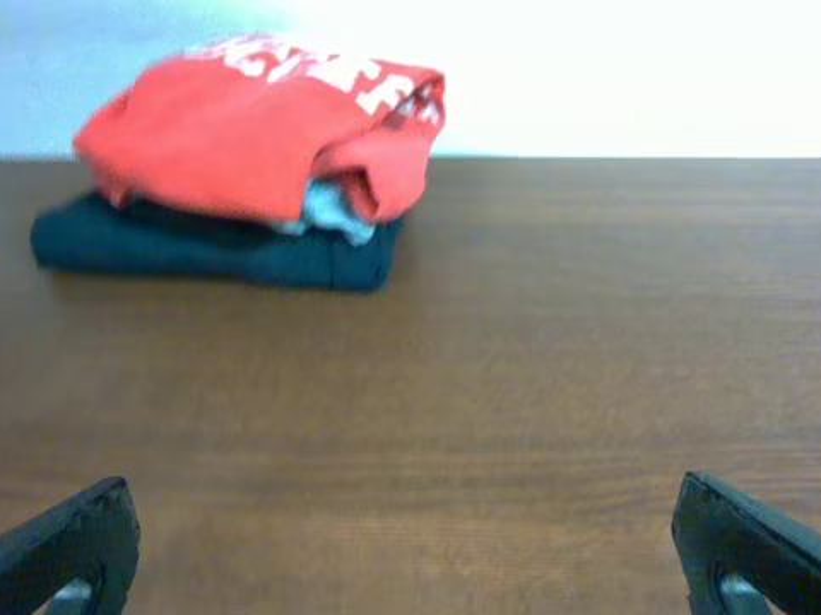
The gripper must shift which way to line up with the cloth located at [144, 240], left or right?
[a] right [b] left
[b] left
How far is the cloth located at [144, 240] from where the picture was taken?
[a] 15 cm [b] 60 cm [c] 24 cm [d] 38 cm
[d] 38 cm
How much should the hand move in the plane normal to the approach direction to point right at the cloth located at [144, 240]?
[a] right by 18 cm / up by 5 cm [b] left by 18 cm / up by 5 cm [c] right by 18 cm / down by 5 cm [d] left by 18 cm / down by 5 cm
[d] left by 18 cm / down by 5 cm
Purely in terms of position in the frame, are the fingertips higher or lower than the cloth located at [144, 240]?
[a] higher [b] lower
[b] lower
